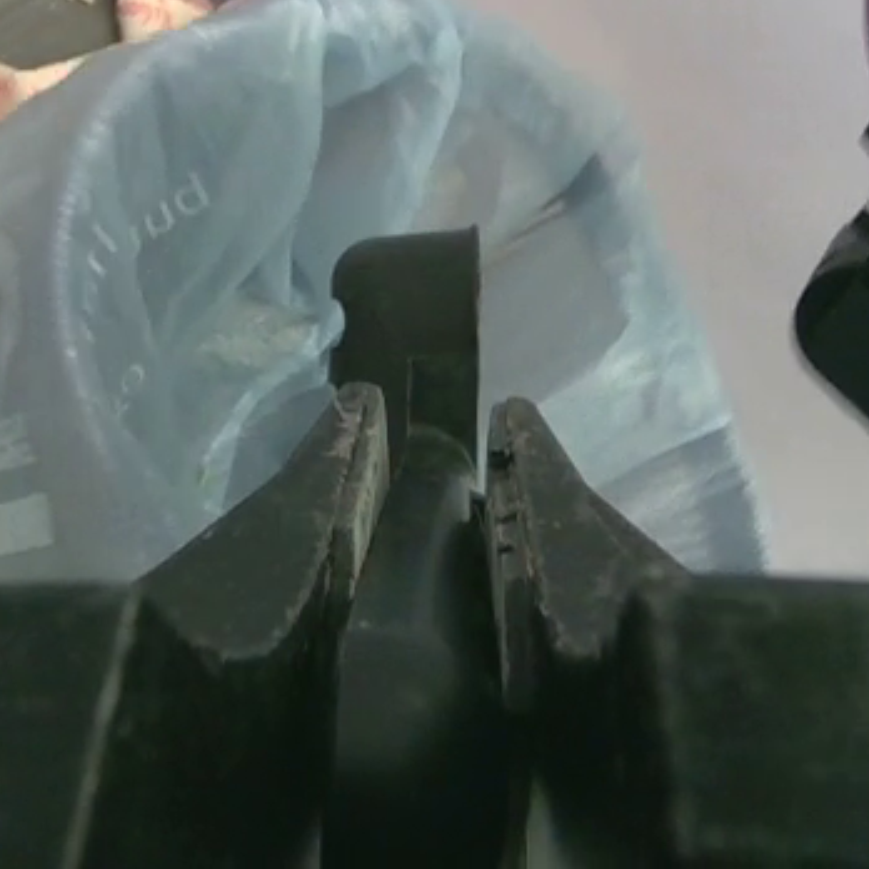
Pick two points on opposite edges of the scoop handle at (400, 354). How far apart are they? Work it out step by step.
True size ~ 2.5 cm
Endpoints: (333, 354), (478, 356)
Size in the image = sqrt((478 - 333)**2 + (356 - 354)**2) = 145 px
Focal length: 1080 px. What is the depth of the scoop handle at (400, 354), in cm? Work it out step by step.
Depth = focal length * true size / size in the image = 1080 * 2.5 / 145 = 18.6 cm
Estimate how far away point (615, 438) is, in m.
0.382
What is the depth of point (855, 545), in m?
0.831
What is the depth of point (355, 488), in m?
0.103
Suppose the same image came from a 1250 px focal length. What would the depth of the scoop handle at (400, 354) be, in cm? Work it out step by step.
Depth = focal length * true size / size in the image = 1250 * 2.5 / 145 = 21.6 cm
